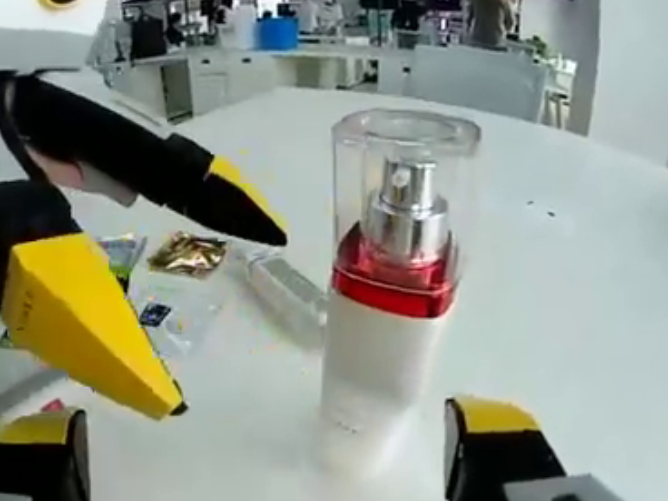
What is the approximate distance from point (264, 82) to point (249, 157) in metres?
2.175

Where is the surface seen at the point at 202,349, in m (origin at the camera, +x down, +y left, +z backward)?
(0.067, 0.086, -0.240)

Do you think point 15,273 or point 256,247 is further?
point 256,247

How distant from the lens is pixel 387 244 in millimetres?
106

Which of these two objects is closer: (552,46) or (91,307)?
(91,307)

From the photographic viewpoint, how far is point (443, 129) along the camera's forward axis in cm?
10.1

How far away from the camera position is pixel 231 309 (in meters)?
0.274

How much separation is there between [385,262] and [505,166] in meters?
0.538

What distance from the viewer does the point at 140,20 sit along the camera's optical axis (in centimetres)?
268.4

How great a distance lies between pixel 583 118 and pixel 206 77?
9.115 ft

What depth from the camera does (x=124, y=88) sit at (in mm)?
2958

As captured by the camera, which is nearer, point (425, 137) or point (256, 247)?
point (425, 137)

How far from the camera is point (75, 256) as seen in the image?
6.8 cm

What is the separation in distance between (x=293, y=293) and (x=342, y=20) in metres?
5.426

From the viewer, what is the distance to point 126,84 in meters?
2.939

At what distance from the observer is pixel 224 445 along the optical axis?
18.2cm

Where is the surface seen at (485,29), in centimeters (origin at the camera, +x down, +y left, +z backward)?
(-211.1, -159.1, -310.7)
